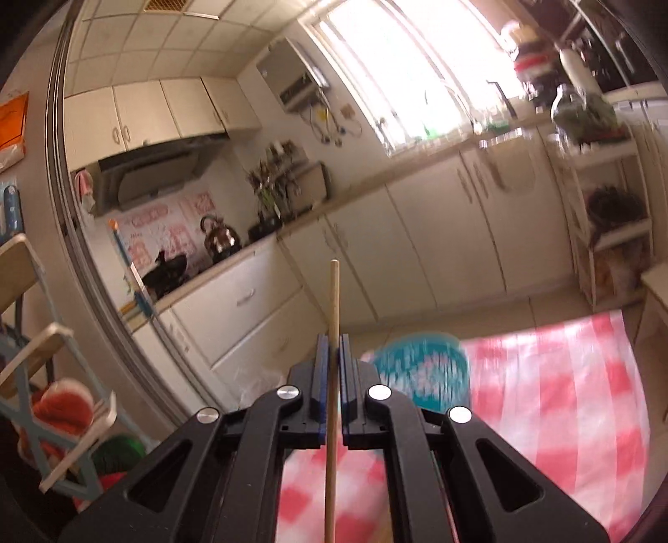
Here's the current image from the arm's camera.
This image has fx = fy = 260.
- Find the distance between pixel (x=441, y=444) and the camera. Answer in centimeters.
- I'd say 6.0 cm.
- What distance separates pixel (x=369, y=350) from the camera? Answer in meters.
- Looks like 1.366 m.
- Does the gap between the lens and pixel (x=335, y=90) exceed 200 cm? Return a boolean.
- False
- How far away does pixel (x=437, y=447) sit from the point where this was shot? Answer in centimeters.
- 6.1 cm or so.
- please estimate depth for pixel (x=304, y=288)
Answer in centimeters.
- That's 162.7 cm.
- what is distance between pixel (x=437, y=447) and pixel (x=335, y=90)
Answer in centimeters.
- 192.4 cm
